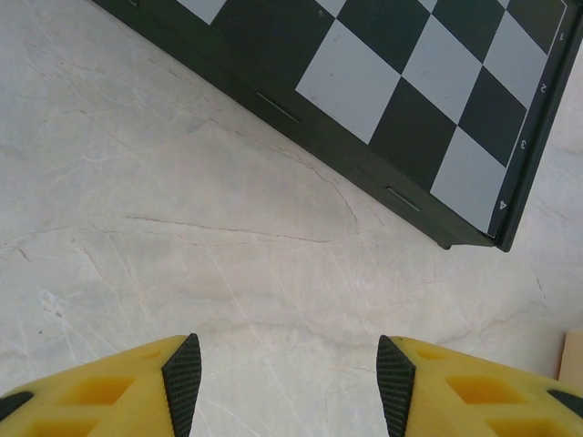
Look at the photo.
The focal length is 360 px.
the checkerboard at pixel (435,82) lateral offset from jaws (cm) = right by 7
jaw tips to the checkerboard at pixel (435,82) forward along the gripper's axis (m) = 0.12
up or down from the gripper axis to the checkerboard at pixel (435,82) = up
